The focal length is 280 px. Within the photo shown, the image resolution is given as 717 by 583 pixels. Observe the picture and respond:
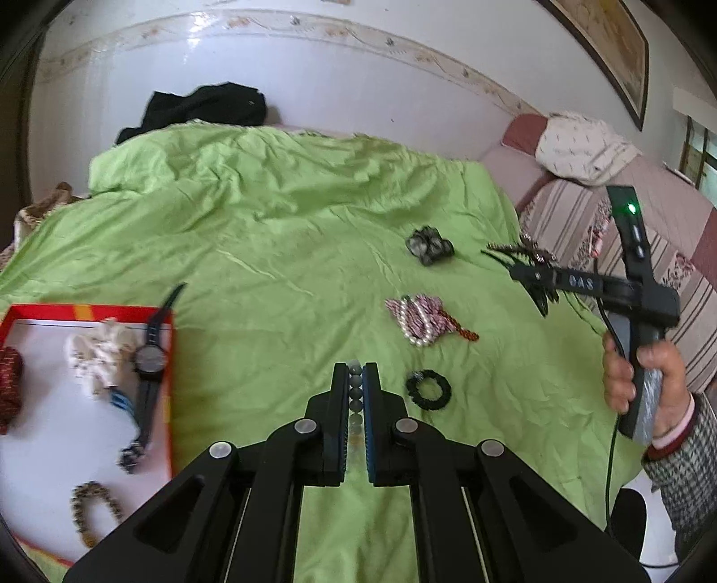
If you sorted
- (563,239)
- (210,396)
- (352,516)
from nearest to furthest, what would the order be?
(352,516)
(210,396)
(563,239)

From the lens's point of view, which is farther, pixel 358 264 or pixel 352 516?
pixel 358 264

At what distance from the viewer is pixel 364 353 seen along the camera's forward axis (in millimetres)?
309

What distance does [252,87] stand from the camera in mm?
583

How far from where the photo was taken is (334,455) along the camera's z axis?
0.227 ft

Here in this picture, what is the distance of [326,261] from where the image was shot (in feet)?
1.447

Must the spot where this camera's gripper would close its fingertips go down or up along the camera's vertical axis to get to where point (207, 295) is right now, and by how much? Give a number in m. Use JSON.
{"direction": "up", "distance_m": 0.041}

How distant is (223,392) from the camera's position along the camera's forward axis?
22.2cm

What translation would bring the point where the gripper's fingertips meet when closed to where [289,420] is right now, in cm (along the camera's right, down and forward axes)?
(-5.8, 7.1, 9.0)

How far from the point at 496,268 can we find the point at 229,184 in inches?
23.36

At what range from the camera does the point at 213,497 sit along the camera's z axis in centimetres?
4.7

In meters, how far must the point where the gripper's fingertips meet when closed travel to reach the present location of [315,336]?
0.185

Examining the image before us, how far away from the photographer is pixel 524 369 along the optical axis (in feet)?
1.133

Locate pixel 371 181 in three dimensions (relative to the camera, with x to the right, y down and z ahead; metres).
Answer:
(0.032, -0.256, 0.558)

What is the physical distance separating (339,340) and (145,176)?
539mm

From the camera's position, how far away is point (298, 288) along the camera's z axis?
37.0 centimetres

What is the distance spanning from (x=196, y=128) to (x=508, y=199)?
34.76 inches

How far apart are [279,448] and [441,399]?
0.806 ft

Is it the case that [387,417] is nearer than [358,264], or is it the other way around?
[387,417]

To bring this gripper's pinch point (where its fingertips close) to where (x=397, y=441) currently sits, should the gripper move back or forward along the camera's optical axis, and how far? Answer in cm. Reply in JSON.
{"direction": "back", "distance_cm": 5.7}

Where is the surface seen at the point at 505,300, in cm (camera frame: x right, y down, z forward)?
(29.1, 0.1, 48.3)

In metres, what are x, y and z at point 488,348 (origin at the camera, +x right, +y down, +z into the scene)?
(0.195, 0.071, 0.370)

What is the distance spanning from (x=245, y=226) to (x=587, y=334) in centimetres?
77.0

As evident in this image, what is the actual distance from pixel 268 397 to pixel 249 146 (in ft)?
1.630

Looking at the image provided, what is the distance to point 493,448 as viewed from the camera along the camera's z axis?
0.063 meters

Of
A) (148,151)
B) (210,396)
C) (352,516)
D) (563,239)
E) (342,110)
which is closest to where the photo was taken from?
(352,516)

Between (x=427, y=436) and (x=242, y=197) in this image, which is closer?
(x=427, y=436)
